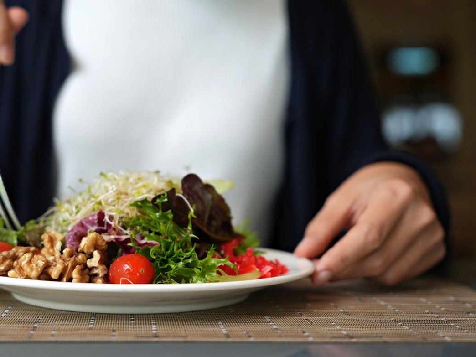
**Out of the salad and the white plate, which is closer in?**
white plate

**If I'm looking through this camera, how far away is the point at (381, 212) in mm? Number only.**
668

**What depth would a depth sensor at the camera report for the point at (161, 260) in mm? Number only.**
593

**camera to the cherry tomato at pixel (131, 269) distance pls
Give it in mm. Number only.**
567

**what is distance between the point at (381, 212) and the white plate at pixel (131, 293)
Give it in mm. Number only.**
240

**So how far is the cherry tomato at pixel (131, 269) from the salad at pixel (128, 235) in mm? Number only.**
62

